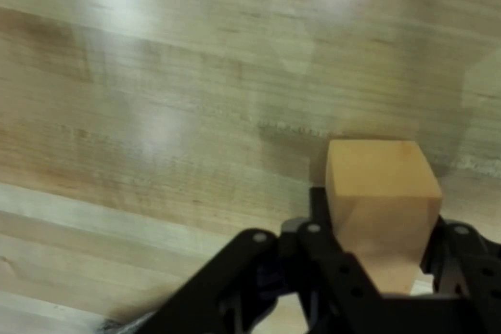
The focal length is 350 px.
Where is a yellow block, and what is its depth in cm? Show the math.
Location: (383, 188)
Opposite edges: (331, 215), (437, 217)
Apparent size = sqrt((437 - 331)^2 + (217 - 215)^2) = 106 px
Actual size ≈ 3.8 cm
Distance = focal length * actual size / apparent size = 350 * 3.8 / 106 = 12.5 cm
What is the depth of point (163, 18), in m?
0.135
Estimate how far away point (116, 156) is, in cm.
18.0
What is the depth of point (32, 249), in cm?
23.9
